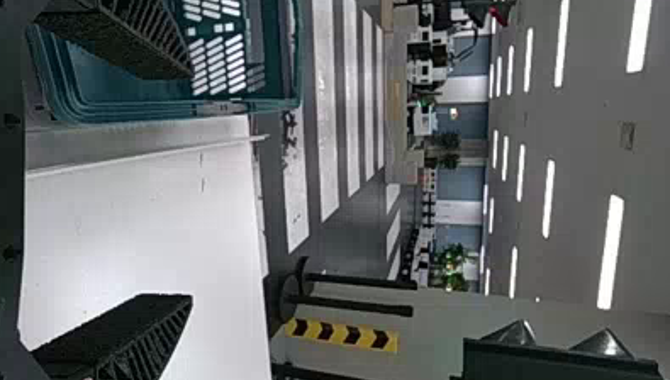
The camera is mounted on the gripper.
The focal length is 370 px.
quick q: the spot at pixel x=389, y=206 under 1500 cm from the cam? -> yes
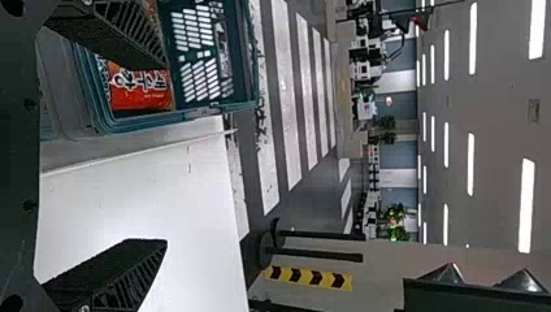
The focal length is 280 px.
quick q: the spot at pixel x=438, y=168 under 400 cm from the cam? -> no
